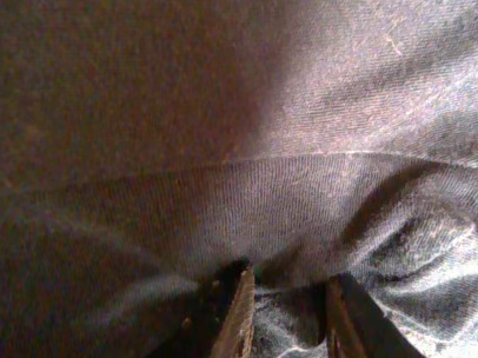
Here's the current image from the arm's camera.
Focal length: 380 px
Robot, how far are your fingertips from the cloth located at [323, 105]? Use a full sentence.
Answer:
The gap between the jaw tips and the cloth located at [323, 105] is about 4.9 cm.
